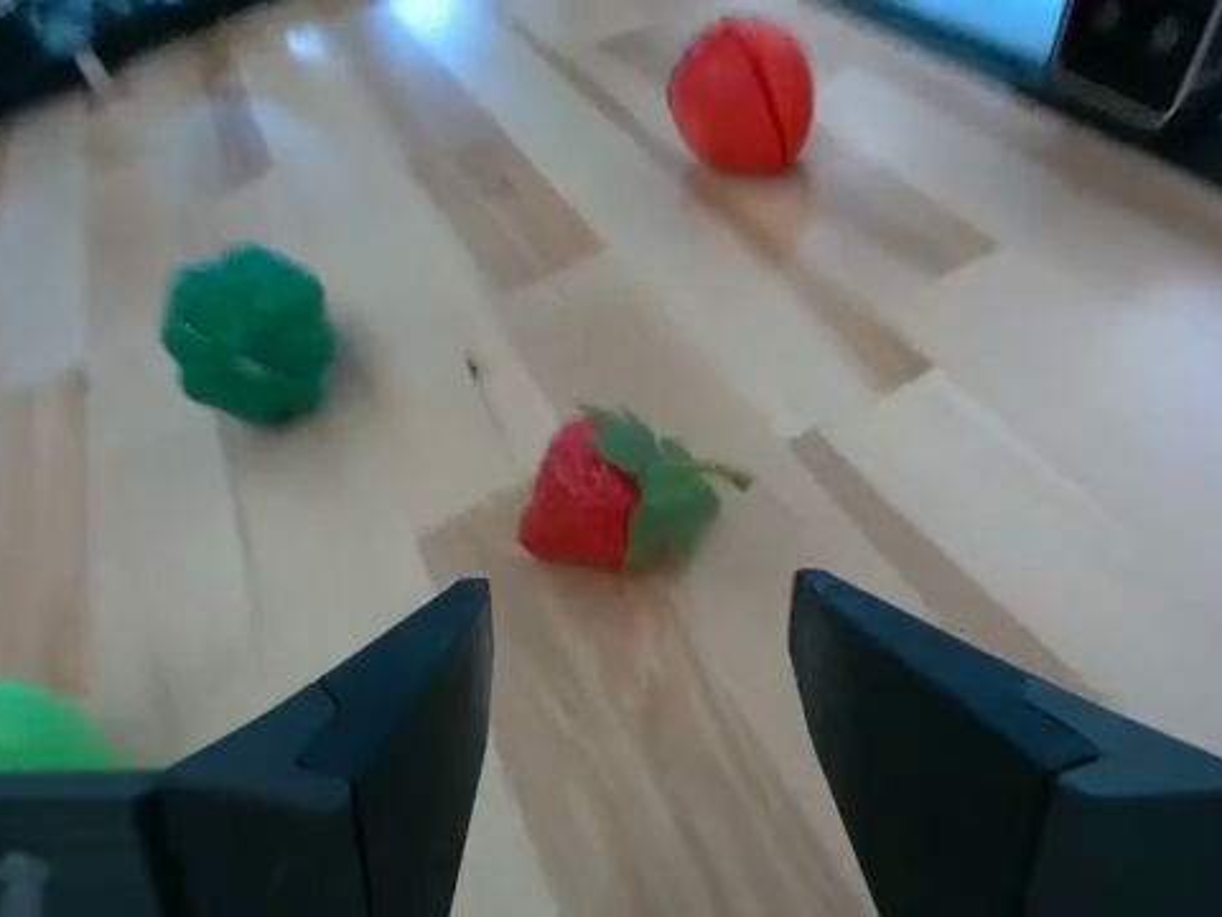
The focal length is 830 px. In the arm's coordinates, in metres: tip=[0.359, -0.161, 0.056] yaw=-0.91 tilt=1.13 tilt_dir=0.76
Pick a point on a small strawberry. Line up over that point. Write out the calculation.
Small strawberry: pixel (622, 500)
Spot straight below the gripper: (690, 802)
Offset right in the picture ≈ -0.005 m
Offset up in the picture ≈ 0.053 m
Picture right, in the arm's axes = (cos(yaw), sin(yaw)) = (cos(-0.91), sin(-0.91)) = (0.614, -0.790)
Picture up, in the arm's axes = (-sin(yaw), cos(yaw)) = (0.790, 0.614)
Move = offset right × picture right + offset up × picture up = -0.005 × (0.614, -0.790) + 0.053 × (0.790, 0.614) = (0.039, 0.036) m
Target = tip + move = (0.359, -0.161) + (0.039, 0.036) = (0.398, -0.125) m
Length of the move = √(0.039² + 0.036²) = 0.053 m
Lined up to begin with (within 0.02 m)? 0.053 ≥ 0.02, so no
